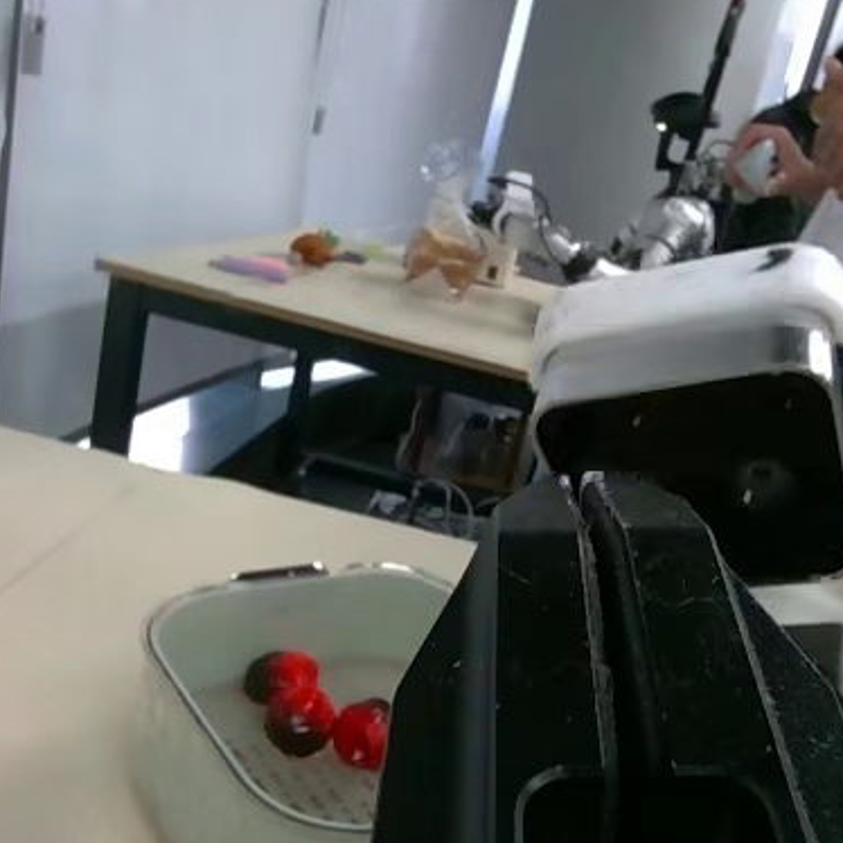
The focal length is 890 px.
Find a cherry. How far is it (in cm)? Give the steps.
Location: (282, 670)
Edge pixels: (245, 686), (314, 660)
Span in pixels = √((314 - 245)² + (686 - 660)²) = 74 px
Real span ≈ 3.0 cm
Depth = focal length × real span / span in pixels = 890 × 3.0 / 74 = 36.1 cm
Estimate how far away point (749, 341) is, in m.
0.118
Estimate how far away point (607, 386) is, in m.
0.122
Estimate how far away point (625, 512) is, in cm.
7.8
